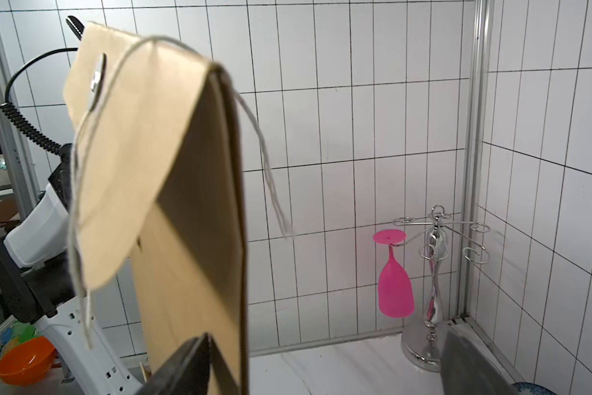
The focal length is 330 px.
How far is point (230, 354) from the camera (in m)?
0.084
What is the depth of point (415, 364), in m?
0.760
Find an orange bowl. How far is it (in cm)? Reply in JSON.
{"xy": [23, 367], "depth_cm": 76.0}
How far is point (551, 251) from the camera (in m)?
0.632
